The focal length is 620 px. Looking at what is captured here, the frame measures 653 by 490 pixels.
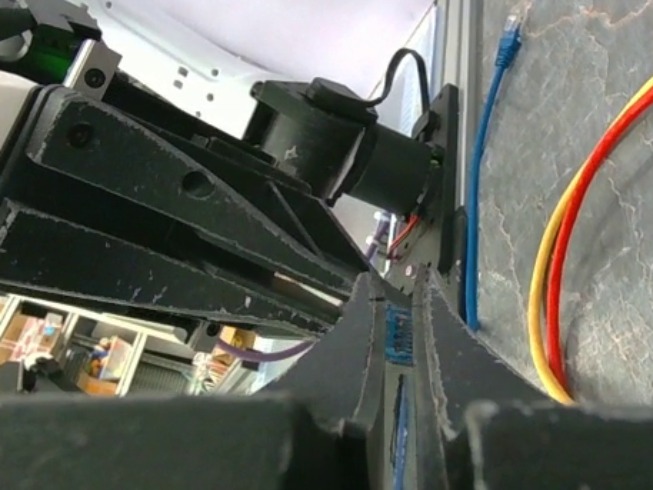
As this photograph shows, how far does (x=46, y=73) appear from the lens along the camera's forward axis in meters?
0.280

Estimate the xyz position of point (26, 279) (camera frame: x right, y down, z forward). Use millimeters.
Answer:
(-80, 9, 179)

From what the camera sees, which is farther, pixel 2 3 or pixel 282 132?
pixel 282 132

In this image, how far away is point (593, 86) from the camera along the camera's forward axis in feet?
1.081

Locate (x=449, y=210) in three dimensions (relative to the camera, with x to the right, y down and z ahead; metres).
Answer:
(0.091, -0.025, 0.445)

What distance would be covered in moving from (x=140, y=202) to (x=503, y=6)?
1.374ft

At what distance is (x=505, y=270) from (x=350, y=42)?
1.656 ft

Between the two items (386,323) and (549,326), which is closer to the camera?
(386,323)

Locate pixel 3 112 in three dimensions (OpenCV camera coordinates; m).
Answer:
(-0.089, -0.037, 0.182)

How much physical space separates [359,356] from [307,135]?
1.173 ft

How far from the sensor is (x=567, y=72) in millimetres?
362

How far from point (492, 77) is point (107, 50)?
1.130ft

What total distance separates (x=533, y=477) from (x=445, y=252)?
1.321ft

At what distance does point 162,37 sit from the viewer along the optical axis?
0.467m

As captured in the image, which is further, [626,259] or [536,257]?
[536,257]

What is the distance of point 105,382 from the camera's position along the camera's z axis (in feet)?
12.387

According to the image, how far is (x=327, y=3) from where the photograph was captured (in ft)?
2.399

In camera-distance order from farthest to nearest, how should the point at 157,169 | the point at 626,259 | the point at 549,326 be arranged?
the point at 549,326 → the point at 626,259 → the point at 157,169

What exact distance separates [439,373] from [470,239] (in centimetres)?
33.3

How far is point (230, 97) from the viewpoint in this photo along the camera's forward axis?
45.6 centimetres

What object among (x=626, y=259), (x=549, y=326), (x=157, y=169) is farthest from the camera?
(x=549, y=326)

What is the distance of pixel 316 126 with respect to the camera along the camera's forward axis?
0.434m

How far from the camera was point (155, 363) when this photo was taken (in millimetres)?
3998
